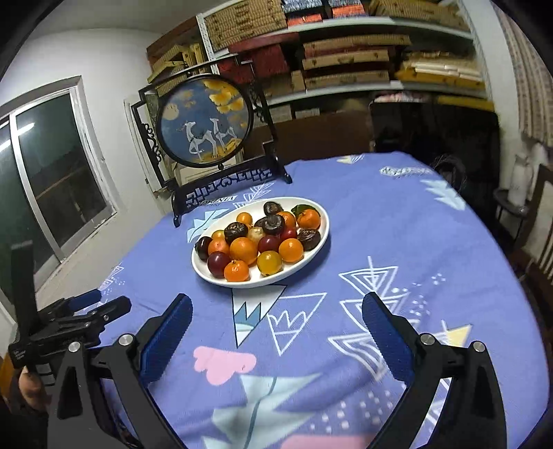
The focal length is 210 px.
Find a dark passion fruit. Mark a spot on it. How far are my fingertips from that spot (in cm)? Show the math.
Where the fingertips would meet: at (279, 293), depth ≈ 12.9 cm
Dark passion fruit: at (237, 229), depth ≈ 35.9 cm
Ahead = object depth - fingertip depth = 35.9 - 12.9 = 23.0 cm
Right of the fingertips ≈ -7.1 cm
Down from the fingertips ≈ -4.6 cm
Distance = sqrt(ahead^2 + right^2 + down^2) = sqrt(23.0^2 + (-7.1)^2 + (-4.6)^2) = 24.5 cm
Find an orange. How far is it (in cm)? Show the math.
Pixel: (290, 250)
Edge pixels: (281, 256), (301, 244)
Apparent size = sqrt((301 - 281)^2 + (256 - 244)^2) = 23 px
Physical size ≈ 3.5 cm
Distance = focal length * physical size / apparent size = 210 * 3.5 / 23 = 32.0 cm
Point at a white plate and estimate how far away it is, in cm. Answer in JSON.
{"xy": [254, 209], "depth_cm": 48.6}
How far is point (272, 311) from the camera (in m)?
0.271
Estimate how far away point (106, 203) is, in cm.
114.0
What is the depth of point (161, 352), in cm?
7.0
